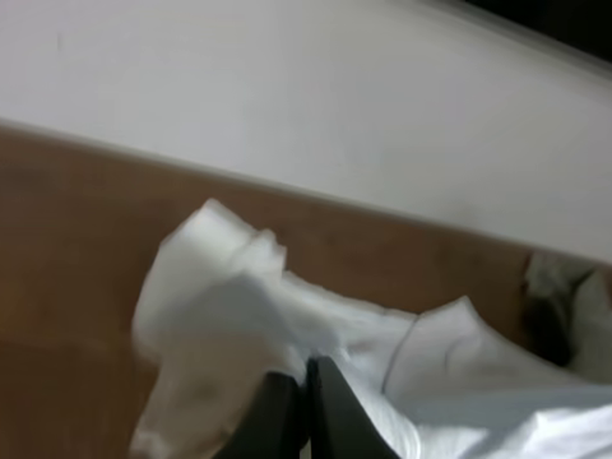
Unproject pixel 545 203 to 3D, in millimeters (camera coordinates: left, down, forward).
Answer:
(-491, -53, 847)

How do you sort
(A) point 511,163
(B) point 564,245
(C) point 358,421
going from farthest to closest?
(B) point 564,245 > (A) point 511,163 > (C) point 358,421

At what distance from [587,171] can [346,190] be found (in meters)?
0.462

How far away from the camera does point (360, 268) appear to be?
0.720 meters

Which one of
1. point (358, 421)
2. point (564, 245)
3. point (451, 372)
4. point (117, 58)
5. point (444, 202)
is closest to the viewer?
point (358, 421)

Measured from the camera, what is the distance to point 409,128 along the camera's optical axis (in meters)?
0.692

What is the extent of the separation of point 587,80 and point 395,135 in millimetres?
303

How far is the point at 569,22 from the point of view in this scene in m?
0.583

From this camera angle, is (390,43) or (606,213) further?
(606,213)

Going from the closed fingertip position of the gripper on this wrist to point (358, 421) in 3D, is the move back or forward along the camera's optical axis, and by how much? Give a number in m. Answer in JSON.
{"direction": "back", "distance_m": 0.032}

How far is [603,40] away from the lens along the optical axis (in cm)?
60.2

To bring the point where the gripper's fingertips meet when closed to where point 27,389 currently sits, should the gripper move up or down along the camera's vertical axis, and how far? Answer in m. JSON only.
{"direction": "down", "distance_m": 0.139}

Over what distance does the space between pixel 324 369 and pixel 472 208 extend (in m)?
0.840

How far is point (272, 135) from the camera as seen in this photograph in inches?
27.22

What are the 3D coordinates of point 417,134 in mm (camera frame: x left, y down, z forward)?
(-190, -161, 704)

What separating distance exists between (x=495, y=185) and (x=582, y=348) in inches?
12.63

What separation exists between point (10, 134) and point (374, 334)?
64.5cm

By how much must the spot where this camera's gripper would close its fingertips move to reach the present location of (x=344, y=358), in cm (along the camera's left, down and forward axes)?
(-5.5, 14.6, 47.9)

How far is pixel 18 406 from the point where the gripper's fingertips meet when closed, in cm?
47.4

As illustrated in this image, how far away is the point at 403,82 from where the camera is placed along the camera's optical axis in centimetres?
63.0

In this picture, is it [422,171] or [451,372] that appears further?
[422,171]

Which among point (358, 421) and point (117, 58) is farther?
point (117, 58)

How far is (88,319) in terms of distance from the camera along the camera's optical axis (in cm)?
50.9

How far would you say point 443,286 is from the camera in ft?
2.510

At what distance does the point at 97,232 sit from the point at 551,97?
0.729 meters

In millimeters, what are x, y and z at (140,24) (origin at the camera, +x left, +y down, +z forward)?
(220, -272, 547)

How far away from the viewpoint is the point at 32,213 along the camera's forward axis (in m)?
0.569
